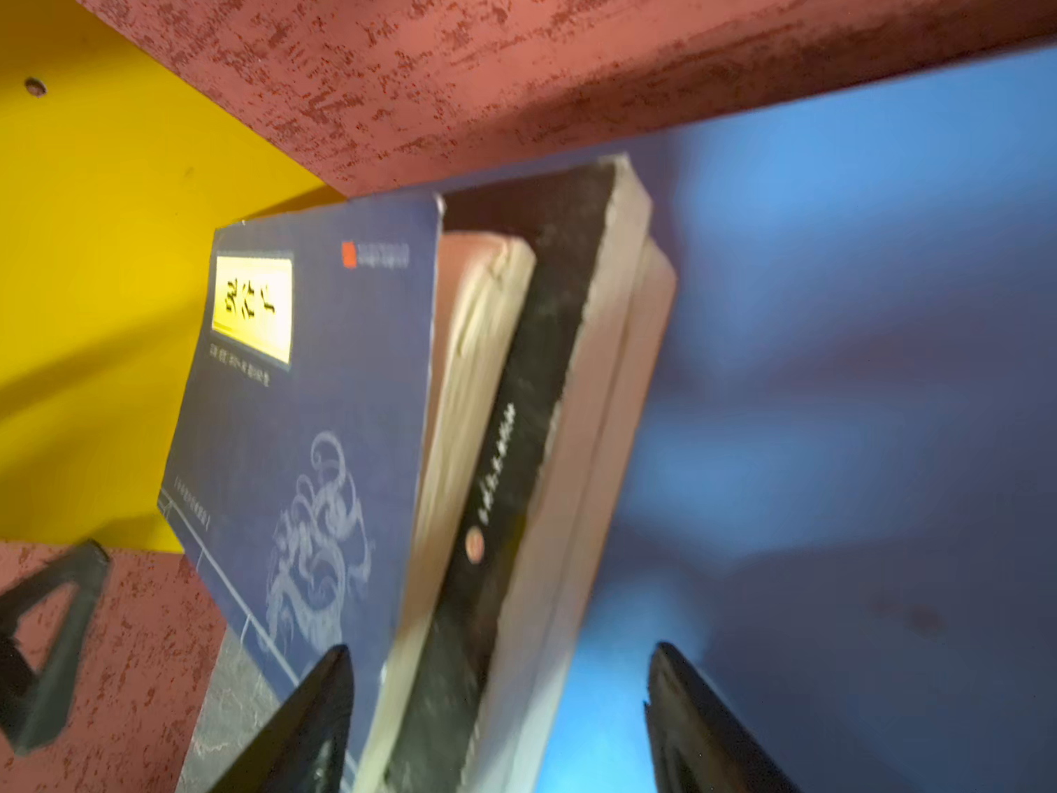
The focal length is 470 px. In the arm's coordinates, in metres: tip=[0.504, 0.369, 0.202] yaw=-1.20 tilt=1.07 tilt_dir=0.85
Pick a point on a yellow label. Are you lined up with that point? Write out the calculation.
Yellow label: at (251, 312)
Going straight down, the gripper lands at: (514, 675)
Gap right in the image ≈ -0.097 m
Gap up in the image ≈ 0.113 m
Image right, in the arm's axes = (cos(yaw), sin(yaw)) = (cos(-1.20), sin(-1.20)) = (0.362, -0.932)
Image up, in the arm's axes = (-sin(yaw), cos(yaw)) = (0.932, 0.362)
Move = gap right · image right + gap up · image up = -0.097 · (0.362, -0.932) + 0.113 · (0.932, 0.362) = (0.070, 0.131) m
Target = tip + move = (0.504, 0.369) + (0.070, 0.131) = (0.574, 0.500) m
Distance to move = √(0.070² + 0.131²) = 0.149 m
Lined up (within 0.02 m)? 0.149 ≥ 0.02, so no
